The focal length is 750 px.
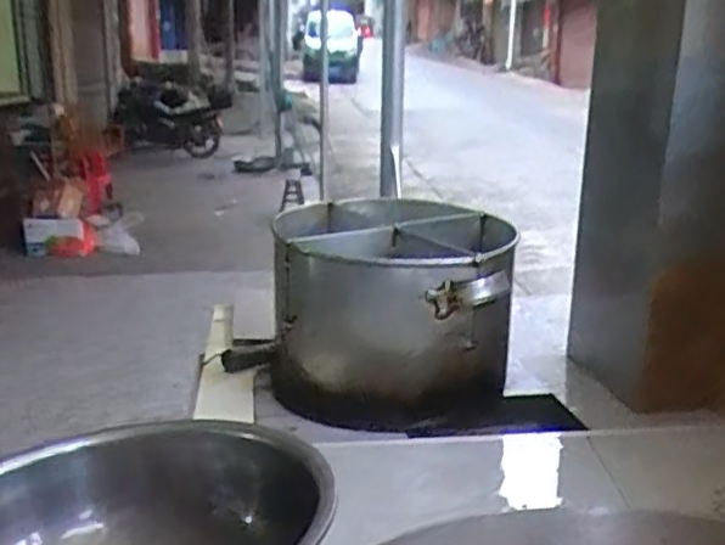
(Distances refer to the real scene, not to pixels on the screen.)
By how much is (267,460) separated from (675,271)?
74.5 cm

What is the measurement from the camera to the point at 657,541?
762 mm

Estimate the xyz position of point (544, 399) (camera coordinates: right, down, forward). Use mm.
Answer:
(304, 212, 1258)

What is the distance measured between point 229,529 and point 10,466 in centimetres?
21.0

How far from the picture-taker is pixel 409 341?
109.0 centimetres

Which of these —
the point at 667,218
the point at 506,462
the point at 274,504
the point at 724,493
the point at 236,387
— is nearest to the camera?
the point at 274,504

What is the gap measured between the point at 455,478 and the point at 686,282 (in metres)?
0.476

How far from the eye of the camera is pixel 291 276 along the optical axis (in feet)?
3.533

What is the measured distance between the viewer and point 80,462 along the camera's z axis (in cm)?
73.1

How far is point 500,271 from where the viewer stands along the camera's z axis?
107.4cm

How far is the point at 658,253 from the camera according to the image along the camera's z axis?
1.176m

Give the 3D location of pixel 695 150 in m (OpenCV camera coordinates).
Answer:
(0.488, -0.179, 1.105)

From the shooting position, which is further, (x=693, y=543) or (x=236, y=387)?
(x=236, y=387)

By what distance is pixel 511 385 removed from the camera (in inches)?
50.30

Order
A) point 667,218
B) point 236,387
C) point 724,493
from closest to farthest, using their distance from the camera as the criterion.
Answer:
point 724,493 < point 667,218 < point 236,387

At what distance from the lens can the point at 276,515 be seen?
2.274 feet

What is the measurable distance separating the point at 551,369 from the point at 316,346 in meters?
0.483

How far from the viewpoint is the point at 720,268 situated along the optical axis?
1.123 metres

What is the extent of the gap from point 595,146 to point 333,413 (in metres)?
0.644

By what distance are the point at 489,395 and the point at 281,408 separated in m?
0.330

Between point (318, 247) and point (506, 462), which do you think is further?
point (318, 247)

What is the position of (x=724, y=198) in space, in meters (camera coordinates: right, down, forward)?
(0.529, -0.108, 1.101)

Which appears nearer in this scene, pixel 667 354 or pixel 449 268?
pixel 449 268
